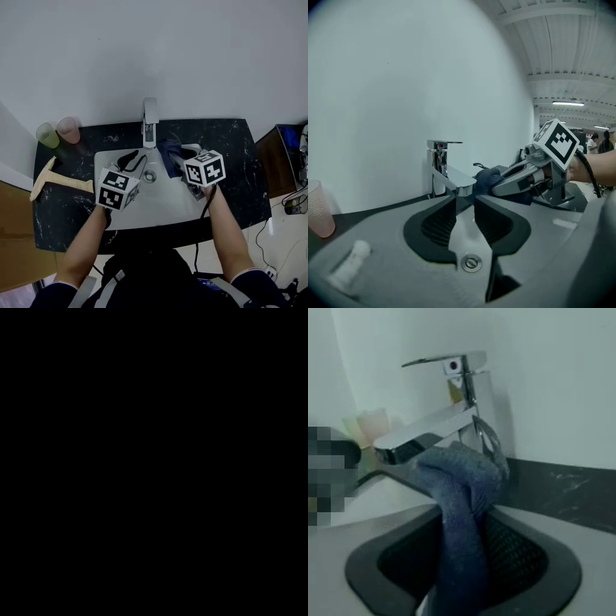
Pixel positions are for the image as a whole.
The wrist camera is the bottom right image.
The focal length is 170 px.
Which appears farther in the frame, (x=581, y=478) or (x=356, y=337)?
(x=356, y=337)

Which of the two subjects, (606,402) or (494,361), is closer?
(606,402)

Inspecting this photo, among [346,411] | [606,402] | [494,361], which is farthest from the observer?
[346,411]

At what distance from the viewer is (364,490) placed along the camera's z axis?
312mm

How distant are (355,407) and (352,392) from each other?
54 mm

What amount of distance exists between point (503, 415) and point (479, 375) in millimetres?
98

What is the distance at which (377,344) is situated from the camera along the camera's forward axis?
1.068 feet

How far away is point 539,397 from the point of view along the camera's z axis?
0.209m

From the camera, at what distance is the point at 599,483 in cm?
19.7

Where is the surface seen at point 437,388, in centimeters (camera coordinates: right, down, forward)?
(-4.7, -13.6, 30.0)

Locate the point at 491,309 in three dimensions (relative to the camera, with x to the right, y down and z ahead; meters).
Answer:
(0.039, -0.201, 0.171)

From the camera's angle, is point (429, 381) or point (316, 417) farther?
point (316, 417)

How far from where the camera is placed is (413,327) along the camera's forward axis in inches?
9.86

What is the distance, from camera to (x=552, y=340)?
0.518 feet

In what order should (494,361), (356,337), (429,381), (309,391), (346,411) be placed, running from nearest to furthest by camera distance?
(494,361) < (429,381) < (356,337) < (309,391) < (346,411)

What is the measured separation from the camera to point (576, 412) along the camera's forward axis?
19.2cm

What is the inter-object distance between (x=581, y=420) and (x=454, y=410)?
166 mm

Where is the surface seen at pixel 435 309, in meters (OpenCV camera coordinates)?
(-0.047, -0.244, 0.209)

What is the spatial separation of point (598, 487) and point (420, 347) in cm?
36.4

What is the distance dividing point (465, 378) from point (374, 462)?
0.305 m

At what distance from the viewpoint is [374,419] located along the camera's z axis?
1.246 ft

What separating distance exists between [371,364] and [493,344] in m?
0.351

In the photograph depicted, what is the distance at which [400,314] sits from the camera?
24.5 centimetres
